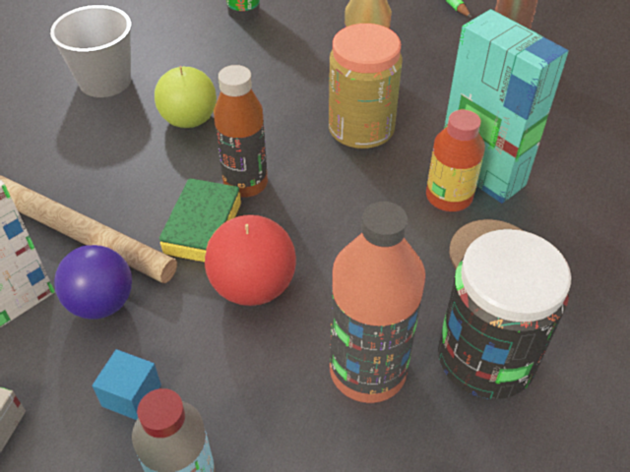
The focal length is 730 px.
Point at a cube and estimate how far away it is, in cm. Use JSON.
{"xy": [125, 383], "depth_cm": 58.7}
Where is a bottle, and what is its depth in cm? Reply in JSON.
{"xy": [456, 162], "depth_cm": 70.5}
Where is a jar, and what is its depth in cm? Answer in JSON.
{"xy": [364, 85], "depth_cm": 74.4}
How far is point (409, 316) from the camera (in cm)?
53.1
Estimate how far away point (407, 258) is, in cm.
50.6
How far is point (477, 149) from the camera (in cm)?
70.4
